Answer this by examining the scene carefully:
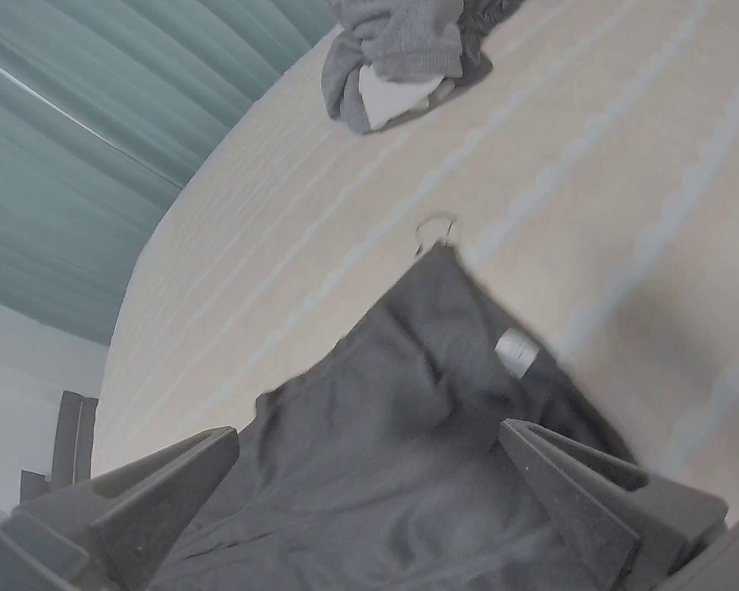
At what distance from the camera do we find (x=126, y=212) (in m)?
1.343

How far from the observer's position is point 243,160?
601 mm

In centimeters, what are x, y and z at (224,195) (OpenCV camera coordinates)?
(-32.0, -21.9, 56.5)

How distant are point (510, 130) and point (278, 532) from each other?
13.82 inches

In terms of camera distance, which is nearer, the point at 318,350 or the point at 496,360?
the point at 496,360

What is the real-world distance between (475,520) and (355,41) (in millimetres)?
456

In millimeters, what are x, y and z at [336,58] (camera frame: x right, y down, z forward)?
(-41, -307, 301)

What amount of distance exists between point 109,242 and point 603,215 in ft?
7.335

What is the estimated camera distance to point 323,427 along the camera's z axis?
18.5cm

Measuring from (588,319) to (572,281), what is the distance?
22 mm

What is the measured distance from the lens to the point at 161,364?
425mm

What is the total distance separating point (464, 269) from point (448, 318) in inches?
1.39

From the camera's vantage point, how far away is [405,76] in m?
0.229

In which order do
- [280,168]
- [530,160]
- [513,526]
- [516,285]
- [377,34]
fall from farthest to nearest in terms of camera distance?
[280,168] > [377,34] > [530,160] > [516,285] > [513,526]

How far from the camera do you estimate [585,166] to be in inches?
5.87

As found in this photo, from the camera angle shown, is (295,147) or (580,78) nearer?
(580,78)

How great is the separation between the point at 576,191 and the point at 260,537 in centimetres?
32.7

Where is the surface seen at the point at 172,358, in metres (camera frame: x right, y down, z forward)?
(-0.319, 0.105, 0.400)

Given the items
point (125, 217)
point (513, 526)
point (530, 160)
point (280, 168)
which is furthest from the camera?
point (125, 217)

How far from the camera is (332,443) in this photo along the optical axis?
17.5cm

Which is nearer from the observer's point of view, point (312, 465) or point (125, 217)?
point (312, 465)

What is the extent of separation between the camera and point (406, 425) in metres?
0.152

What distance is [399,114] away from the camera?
264 millimetres
